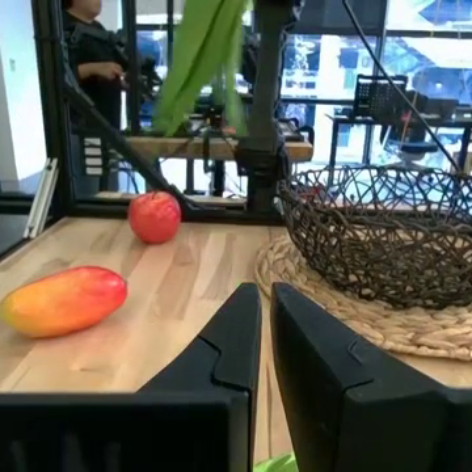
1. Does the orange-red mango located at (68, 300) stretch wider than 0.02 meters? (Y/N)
Y
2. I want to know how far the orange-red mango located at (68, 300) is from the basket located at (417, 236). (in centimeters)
33.6 centimeters
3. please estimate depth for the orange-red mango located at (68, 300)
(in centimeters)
39.9 centimeters
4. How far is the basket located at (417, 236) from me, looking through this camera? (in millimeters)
416 millimeters
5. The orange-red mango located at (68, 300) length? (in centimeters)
11.2 centimeters
